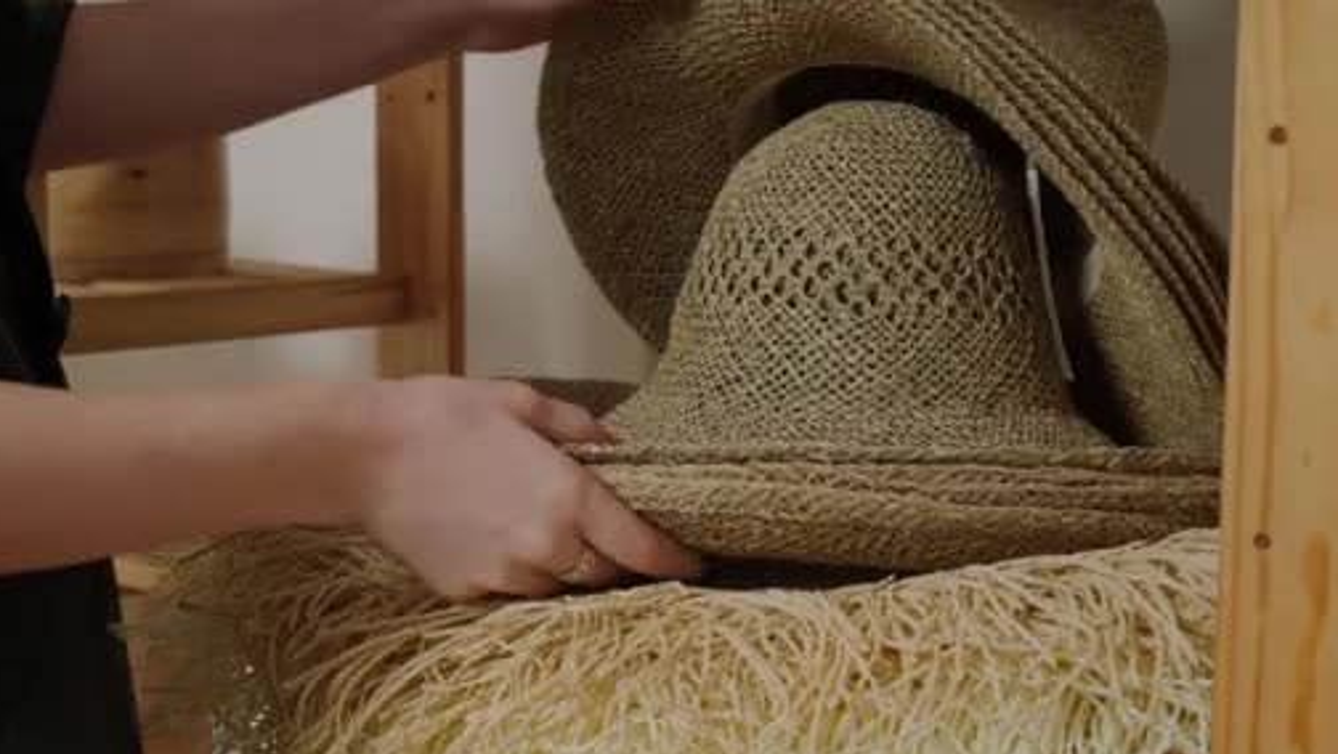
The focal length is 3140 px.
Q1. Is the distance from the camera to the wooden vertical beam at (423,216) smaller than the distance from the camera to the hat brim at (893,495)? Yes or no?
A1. no

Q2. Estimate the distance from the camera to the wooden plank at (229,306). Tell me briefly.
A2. 201cm from the camera.

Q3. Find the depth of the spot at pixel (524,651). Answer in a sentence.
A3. The depth is 130cm.

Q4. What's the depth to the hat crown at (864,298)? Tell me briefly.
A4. About 143cm.

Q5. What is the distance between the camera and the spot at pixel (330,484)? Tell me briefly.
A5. Maybe 132cm.

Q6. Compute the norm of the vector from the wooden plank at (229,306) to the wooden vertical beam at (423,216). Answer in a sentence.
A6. It's about 15cm.

